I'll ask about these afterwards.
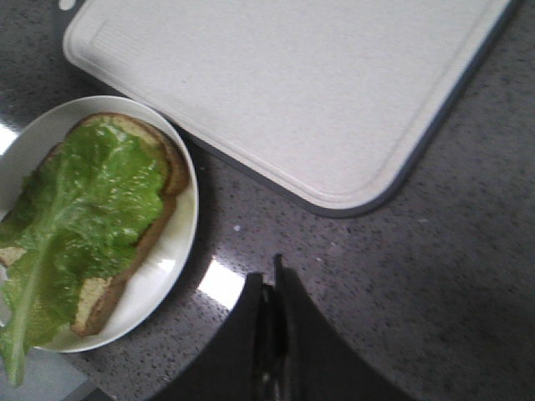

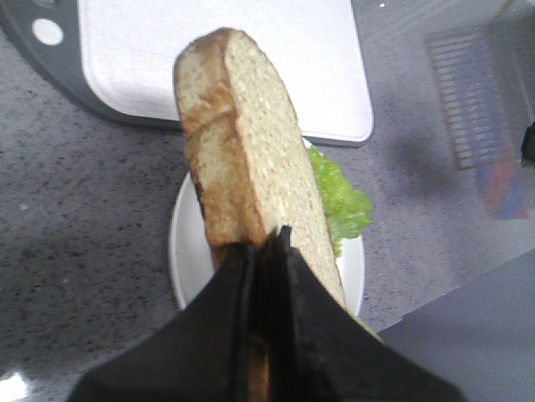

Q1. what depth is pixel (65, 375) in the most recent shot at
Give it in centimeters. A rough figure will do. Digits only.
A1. 21

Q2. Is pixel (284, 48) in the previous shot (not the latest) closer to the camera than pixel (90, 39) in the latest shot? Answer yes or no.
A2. No.

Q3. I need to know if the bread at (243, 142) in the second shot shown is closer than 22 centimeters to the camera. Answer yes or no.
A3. Yes.

